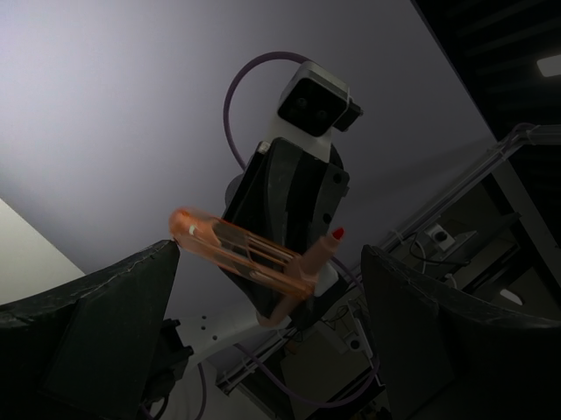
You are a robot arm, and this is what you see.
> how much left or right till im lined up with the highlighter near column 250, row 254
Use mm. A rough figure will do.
left: 9
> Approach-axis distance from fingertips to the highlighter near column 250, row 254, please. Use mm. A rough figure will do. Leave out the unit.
10
